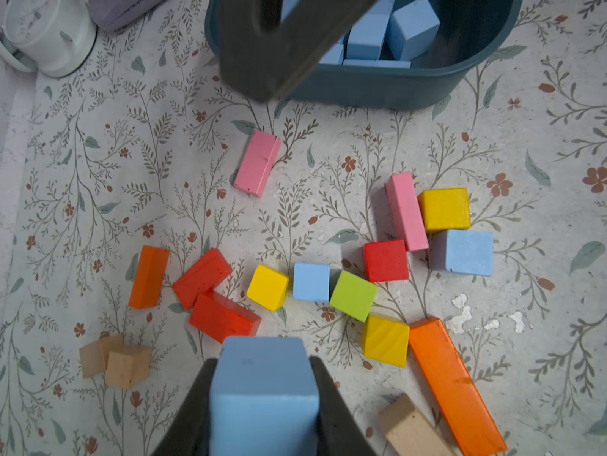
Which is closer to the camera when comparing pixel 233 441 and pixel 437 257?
pixel 233 441

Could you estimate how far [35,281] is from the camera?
0.290 meters

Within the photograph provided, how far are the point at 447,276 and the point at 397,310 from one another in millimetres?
50

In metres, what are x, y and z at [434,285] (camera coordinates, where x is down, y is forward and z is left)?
(0.046, 0.235, -0.109)

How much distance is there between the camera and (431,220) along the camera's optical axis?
220 millimetres

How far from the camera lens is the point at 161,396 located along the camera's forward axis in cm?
24.8

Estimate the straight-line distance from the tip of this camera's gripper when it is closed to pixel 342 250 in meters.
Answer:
0.157

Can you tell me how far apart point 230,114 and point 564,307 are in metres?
0.332

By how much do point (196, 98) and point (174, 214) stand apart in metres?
0.131

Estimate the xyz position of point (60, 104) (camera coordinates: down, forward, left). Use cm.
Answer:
(-16.7, 31.9, 34.8)

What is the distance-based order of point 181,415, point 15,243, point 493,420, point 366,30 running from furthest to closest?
point 15,243
point 366,30
point 493,420
point 181,415

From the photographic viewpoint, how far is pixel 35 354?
277 mm

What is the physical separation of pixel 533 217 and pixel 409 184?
10.1cm

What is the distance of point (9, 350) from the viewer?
283mm

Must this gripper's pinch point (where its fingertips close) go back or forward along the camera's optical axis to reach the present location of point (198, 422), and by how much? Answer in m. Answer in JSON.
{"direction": "back", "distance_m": 0.032}

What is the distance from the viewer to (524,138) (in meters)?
0.245

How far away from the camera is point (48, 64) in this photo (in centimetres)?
31.2

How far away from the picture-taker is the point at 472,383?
0.208 meters

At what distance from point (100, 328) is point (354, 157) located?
0.331 metres

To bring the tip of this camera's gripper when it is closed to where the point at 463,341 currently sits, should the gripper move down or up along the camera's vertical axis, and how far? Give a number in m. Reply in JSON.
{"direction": "down", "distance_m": 0.036}

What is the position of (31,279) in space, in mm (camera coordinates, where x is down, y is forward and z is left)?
(64, 291, 360)

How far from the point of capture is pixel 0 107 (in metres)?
0.325

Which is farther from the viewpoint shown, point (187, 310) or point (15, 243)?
point (15, 243)

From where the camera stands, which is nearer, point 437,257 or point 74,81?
point 437,257

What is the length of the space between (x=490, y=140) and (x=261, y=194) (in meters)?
0.209

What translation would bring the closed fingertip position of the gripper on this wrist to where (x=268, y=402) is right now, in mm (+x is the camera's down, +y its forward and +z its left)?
(-8, -29, -4)

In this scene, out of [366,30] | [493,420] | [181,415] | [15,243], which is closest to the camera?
[181,415]
